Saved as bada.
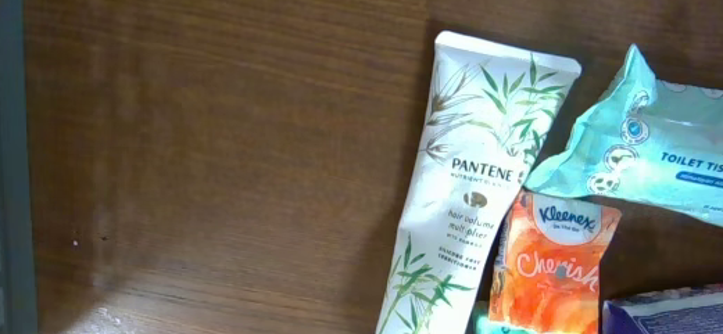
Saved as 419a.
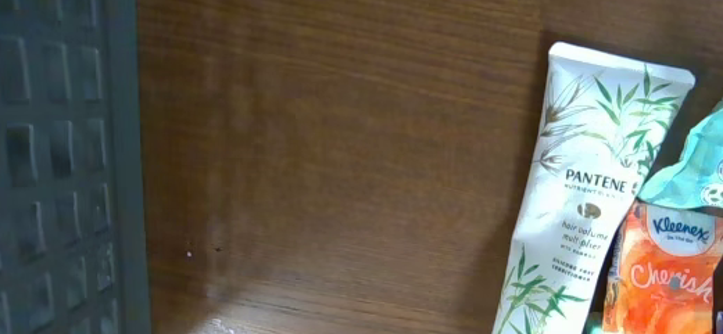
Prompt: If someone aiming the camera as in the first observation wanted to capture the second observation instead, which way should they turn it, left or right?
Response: left

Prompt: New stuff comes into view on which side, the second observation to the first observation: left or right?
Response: right

